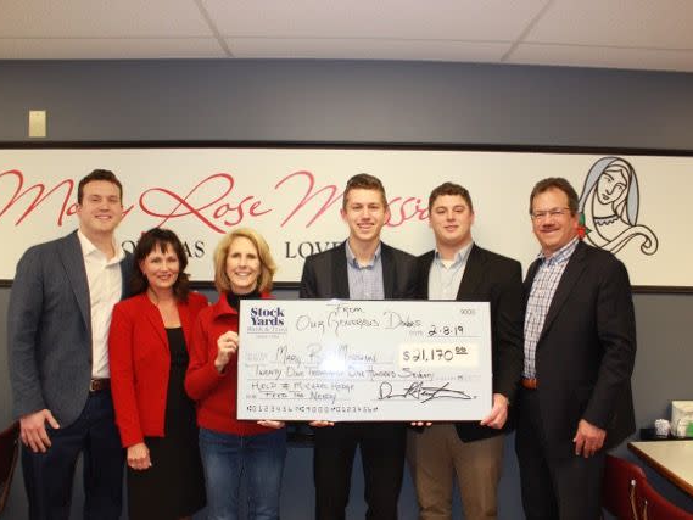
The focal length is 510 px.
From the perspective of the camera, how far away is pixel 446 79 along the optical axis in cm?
286

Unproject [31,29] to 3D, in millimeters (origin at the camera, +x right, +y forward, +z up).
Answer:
(-1520, 2501, 1110)

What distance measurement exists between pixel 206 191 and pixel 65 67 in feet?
3.46

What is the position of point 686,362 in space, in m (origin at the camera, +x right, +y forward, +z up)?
(1.92, 2.87, -0.58)

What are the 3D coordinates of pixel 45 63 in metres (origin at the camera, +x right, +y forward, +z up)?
(-1.67, 2.88, 1.09)

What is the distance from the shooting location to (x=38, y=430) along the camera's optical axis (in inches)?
85.5

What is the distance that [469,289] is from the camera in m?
2.14

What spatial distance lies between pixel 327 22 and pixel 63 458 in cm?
226

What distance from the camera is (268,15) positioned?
2.32 m

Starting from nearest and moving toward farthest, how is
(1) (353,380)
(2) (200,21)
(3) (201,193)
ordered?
1. (1) (353,380)
2. (2) (200,21)
3. (3) (201,193)

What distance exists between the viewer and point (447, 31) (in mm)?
2452

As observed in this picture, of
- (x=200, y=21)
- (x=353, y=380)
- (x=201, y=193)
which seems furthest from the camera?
(x=201, y=193)

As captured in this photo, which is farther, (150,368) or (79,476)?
(79,476)

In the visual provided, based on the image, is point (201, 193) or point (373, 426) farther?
point (201, 193)

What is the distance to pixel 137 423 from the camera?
6.77 ft

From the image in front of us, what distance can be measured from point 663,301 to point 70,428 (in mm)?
3068

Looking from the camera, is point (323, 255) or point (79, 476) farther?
point (79, 476)

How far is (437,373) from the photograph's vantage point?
201 centimetres

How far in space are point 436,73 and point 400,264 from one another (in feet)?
4.16

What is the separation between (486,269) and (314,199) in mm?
1085

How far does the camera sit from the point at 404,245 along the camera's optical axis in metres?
2.85

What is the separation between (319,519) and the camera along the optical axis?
6.97ft

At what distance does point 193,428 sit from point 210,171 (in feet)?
4.49
